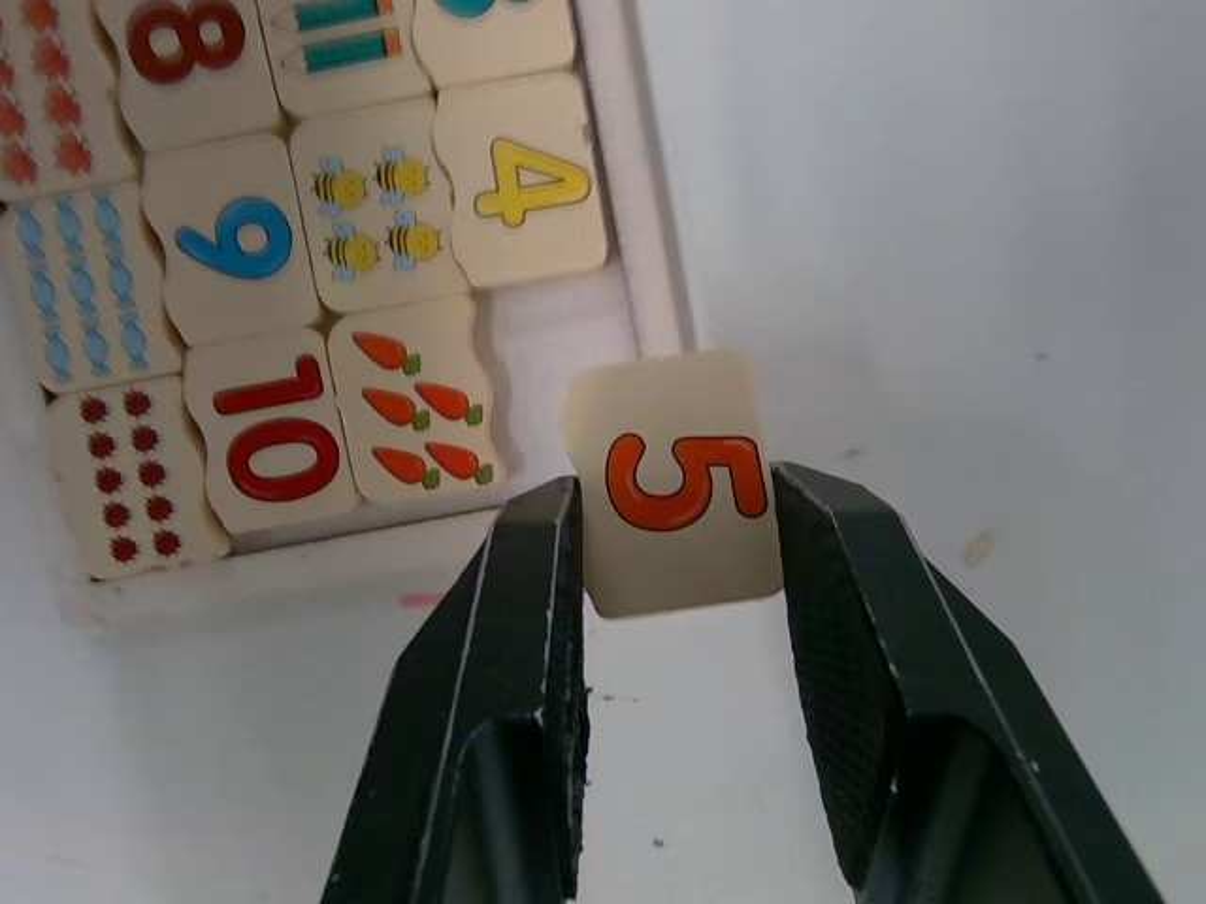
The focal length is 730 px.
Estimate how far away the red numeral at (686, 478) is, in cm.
9.8
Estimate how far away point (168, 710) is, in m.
0.15
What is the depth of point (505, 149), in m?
0.13
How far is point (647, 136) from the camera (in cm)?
13.2
